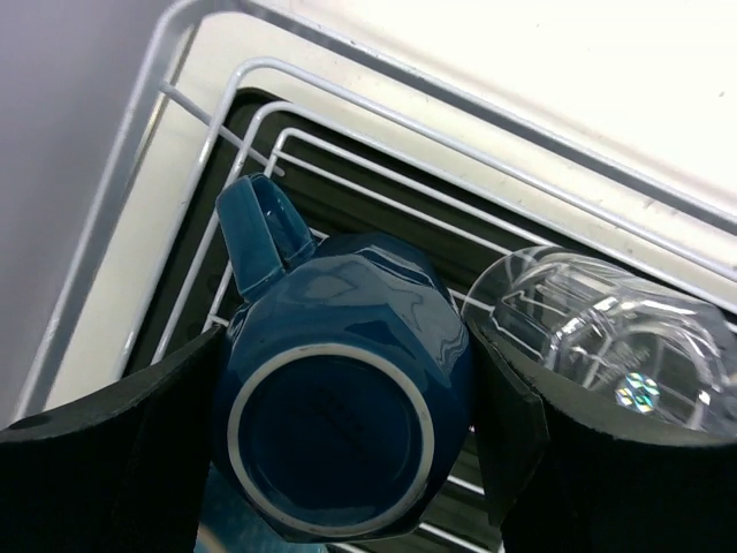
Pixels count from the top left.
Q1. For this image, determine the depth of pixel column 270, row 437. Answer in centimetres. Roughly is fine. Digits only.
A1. 11

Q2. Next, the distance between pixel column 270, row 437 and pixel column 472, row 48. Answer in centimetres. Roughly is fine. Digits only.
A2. 26

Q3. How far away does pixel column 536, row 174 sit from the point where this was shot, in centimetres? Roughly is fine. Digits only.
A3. 27

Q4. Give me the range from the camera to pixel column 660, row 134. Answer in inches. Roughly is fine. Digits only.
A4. 11

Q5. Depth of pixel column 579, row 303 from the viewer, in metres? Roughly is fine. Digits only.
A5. 0.14

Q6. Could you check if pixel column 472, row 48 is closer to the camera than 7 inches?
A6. Nope.

